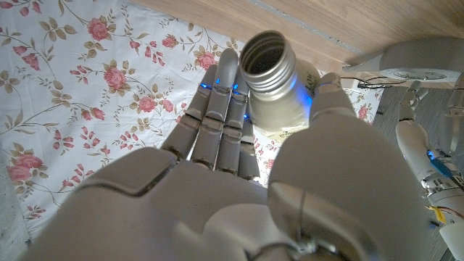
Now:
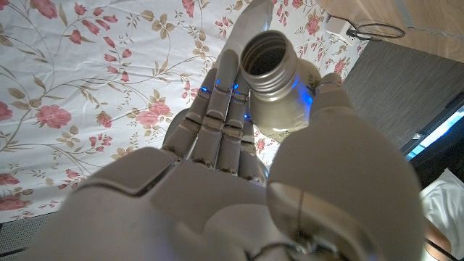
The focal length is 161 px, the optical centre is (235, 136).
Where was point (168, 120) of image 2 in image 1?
hidden
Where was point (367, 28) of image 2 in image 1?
[374, 80]
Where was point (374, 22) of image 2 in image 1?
[376, 76]
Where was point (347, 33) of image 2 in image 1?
[358, 87]
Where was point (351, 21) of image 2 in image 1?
[359, 78]
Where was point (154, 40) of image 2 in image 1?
hidden
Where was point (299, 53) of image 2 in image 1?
hidden
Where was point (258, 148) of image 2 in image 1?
hidden
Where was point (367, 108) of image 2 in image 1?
hidden
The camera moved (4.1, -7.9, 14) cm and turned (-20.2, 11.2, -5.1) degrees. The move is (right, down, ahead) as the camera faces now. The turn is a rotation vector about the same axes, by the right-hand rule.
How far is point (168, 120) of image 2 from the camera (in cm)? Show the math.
Same point in image 1: hidden, so can't triangulate
Depth ≈ 55.2 cm
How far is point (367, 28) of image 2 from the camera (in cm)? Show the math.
Same point in image 1: (374, 80)
Lens distortion: small, but non-square pixels can throw off triangulation
Depth ≈ 56.0 cm
